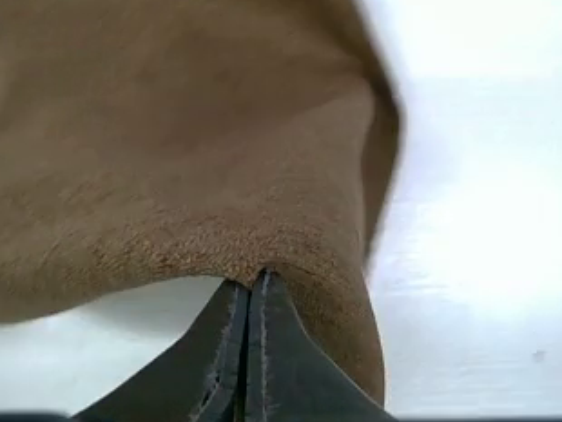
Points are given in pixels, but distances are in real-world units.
Euclidean distance the spot at (548, 401) to the spot at (368, 80)	179 millimetres
direct distance the spot at (46, 221)–the spot at (376, 267)	159 millimetres
the spot at (376, 267) vs the spot at (144, 384) nearer	the spot at (144, 384)
range the spot at (144, 384) to the spot at (515, 397)	295 millimetres
